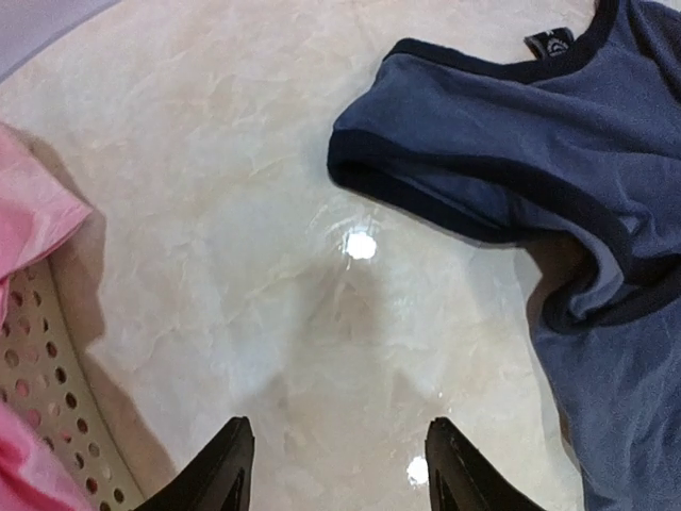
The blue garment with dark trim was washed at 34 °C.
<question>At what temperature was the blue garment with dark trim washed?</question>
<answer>It was washed at 34 °C.</answer>
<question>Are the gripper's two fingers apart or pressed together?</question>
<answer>Spread apart</answer>
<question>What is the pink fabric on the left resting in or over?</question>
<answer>The pink fabric is in and over the edge of a basket with holes in its side.</answer>
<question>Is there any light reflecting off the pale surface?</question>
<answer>Yes, bright spots of light are reflecting off it.</answer>
<question>Give the depth of the spot at pixel (577,106) relative to the camera. Roughly is fine.</question>
<answer>about 6 in</answer>
<question>Let me know the depth of the spot at pixel (190,357). Roughly is fine.</question>
<answer>about 7 in</answer>
<question>How far apart are the small label at pixel (550,45) and the spot at pixel (551,323) in real space, point to point? Roughly is fine.</question>
<answer>about 6 in</answer>
<question>how far away is the small label at pixel (550,45) from the camera in this shot
Roughly is fine.</question>
<answer>about 7 in</answer>
